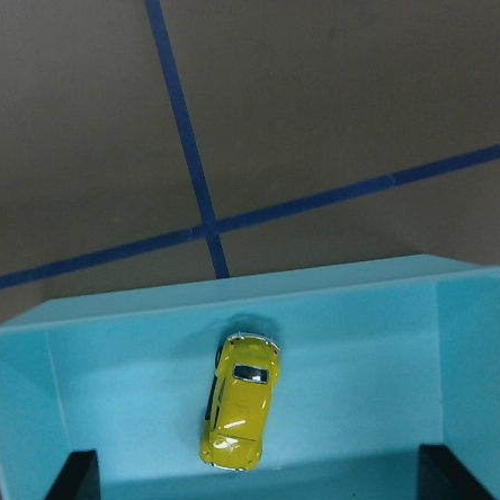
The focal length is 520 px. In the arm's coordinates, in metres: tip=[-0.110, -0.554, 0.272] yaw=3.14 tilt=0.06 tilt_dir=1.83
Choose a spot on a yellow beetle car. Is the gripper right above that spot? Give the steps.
Yellow beetle car: pixel (248, 357)
Going straight down, the gripper lands at: (229, 304)
Error right in the image: about 0.012 m
Error up in the image: about -0.033 m
Image right, in the arm's axes = (cos(yaw), sin(yaw)) = (cos(3.14), sin(3.14)) = (-1.000, 0.002)
Image up, in the arm's axes = (-sin(yaw), cos(yaw)) = (-0.002, -1.000)
Move = error right * image right + error up * image up = 0.012 * (-1.000, 0.002) + (-0.033) * (-0.002, -1.000) = (-0.012, 0.033) m
Goal = tip + move = (-0.110, -0.554) + (-0.012, 0.033) = (-0.122, -0.521) m
Length of the move = sqrt((-0.012)^2 + 0.033^2) = 0.035 m
Lined up (within 0.02 m)? 0.035 >= 0.02, so no
